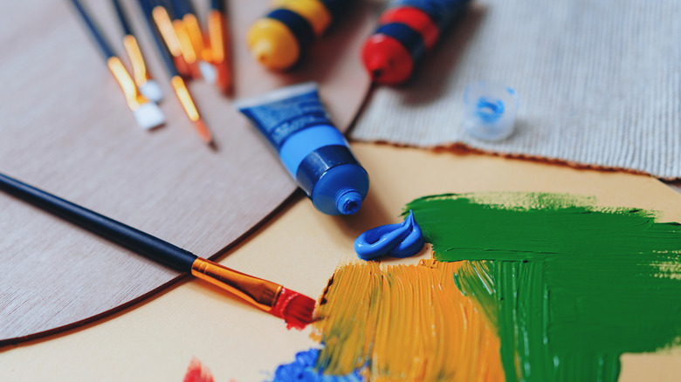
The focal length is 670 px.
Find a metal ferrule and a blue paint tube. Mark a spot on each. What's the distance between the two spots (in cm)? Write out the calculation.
Metal ferrule: pixel (238, 283), depth ≈ 28.6 cm
Blue paint tube: pixel (309, 146), depth ≈ 30.8 cm
Offset across the image ≈ 6.6 cm
Depth offset = 30.8 − 28.6 = 2.2 cm
Straight-line distance = √(offset across the image² + depth offset²) = √(6.6² + 2.2²) = 7.0 cm
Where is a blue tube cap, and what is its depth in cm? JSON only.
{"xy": [490, 111], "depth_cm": 34.3}
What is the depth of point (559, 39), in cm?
38.8
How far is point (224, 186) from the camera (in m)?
0.328
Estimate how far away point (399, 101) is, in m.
0.371
